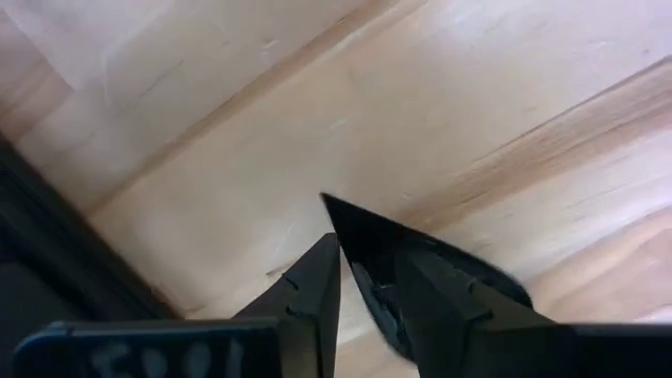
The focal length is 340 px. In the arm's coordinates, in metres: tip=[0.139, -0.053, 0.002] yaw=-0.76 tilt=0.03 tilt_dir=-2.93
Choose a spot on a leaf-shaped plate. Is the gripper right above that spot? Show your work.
Leaf-shaped plate: pixel (365, 233)
Going straight down, the gripper lands at: (369, 245)
Gap right in the image ~ -0.001 m
Gap up in the image ~ 0.004 m
Image right, in the arm's axes = (cos(yaw), sin(yaw)) = (cos(-0.76), sin(-0.76)) = (0.725, -0.689)
Image up, in the arm's axes = (-sin(yaw), cos(yaw)) = (0.689, 0.725)
Move = gap right * image right + gap up * image up = -0.001 * (0.725, -0.689) + 0.004 * (0.689, 0.725) = (0.002, 0.004) m
New position = tip + move = (0.139, -0.053) + (0.002, 0.004) = (0.141, -0.049) m
Length of the move = sqrt(0.002**2 + 0.004**2) = 0.004 m
Lined up (within 0.02 m)? 0.004 < 0.02, so yes
